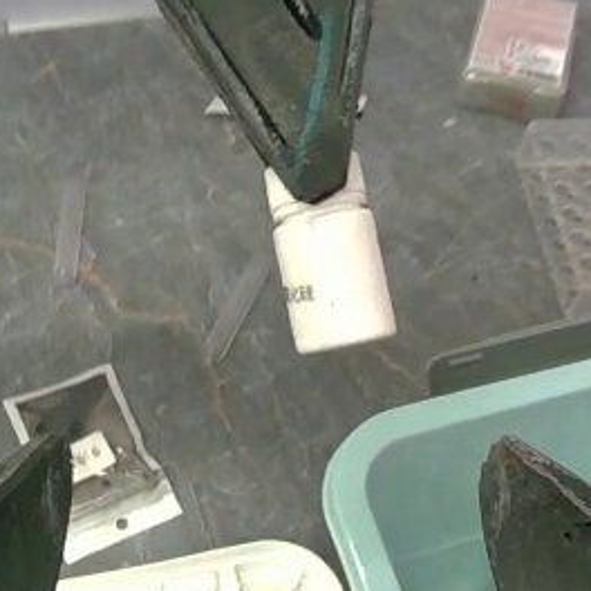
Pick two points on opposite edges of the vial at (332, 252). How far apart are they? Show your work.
Real size ≈ 2.4 cm
Endpoints: (278, 264), (379, 242)
Size in pixels = √((379 - 278)² + (264 - 242)²) = 103 px
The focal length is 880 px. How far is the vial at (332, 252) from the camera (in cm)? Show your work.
Depth = focal length × real size / size in pixels = 880 × 2.4 / 103 = 20.5 cm
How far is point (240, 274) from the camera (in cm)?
51.1
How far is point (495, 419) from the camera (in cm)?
30.3
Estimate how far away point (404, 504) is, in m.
0.33
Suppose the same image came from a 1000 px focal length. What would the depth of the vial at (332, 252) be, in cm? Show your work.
Depth = focal length × real size / size in pixels = 1000 × 2.4 / 103 = 23.3 cm
